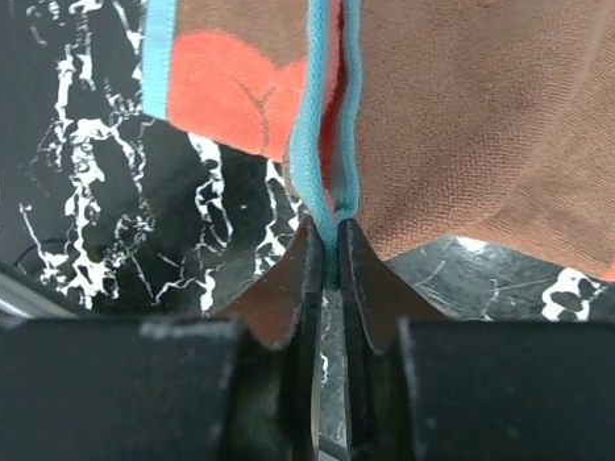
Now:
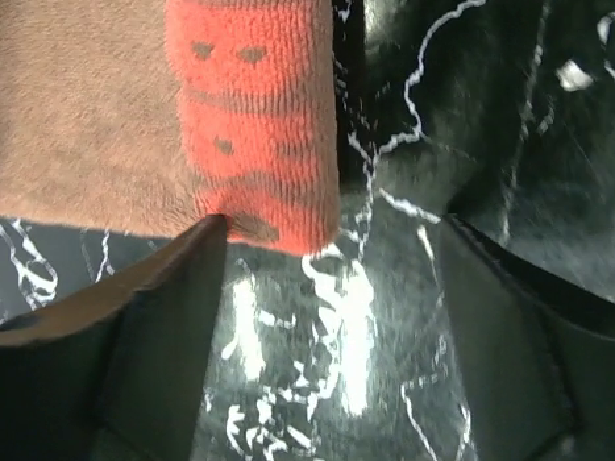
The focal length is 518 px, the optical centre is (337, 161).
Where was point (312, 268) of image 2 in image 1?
[549, 297]
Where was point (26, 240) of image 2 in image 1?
[296, 219]
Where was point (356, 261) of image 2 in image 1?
[586, 301]
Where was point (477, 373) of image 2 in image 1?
on the gripper
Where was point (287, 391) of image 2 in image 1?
hidden
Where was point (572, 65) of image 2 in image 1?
out of view
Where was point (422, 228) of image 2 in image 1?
out of view
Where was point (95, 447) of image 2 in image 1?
on the gripper
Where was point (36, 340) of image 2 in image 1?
on the gripper
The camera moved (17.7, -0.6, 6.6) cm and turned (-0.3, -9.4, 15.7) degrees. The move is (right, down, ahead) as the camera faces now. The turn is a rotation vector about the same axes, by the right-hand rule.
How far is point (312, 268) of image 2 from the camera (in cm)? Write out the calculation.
Same point in image 1: (549, 297)
Lens distortion: small
With the camera's turn undone = (549, 297) rotated by (0.3, 9.4, -15.7) degrees = (688, 226)
Parallax in x = 688 - 312 = 376 px
Pixels from centre = 688 - 337 = 351 px
Depth = (focal length * move right - pixels from centre * move ahead) / parallax = (518 * 17.7 - 351 * 6.6) / 376 = (9168.6 - 2316.6) / 376 = 6852 / 376 = 18.2 cm
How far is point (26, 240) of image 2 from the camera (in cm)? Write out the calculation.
Same point in image 1: (296, 219)
Lens distortion: small
With the camera's turn undone = (296, 219) rotated by (0.3, 9.4, -15.7) degrees = (397, 214)
Parallax in x = 397 - 26 = 371 px
Pixels from centre = 397 - 337 = 60 px
Depth = (focal length * move right - pixels from centre * move ahead) / parallax = (518 * 17.7 - 60 * 6.6) / 371 = (9168.6 - 396) / 371 = 8772.6 / 371 = 23.6 cm
